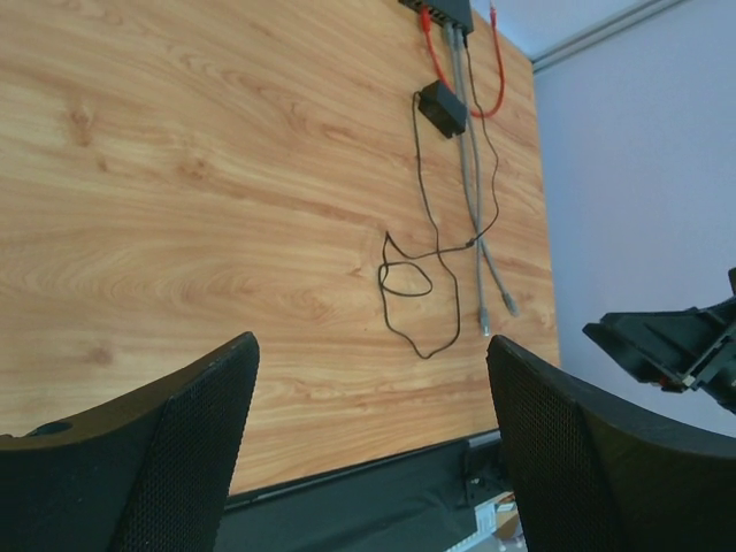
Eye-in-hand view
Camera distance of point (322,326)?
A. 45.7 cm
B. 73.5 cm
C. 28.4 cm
A
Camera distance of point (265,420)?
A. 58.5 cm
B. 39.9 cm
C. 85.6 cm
B
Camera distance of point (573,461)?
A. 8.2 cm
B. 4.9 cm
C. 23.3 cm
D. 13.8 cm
A
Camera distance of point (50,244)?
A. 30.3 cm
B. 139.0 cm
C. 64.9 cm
A
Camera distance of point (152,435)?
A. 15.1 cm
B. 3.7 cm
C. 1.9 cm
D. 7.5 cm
D
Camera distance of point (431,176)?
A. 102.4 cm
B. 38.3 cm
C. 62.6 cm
C
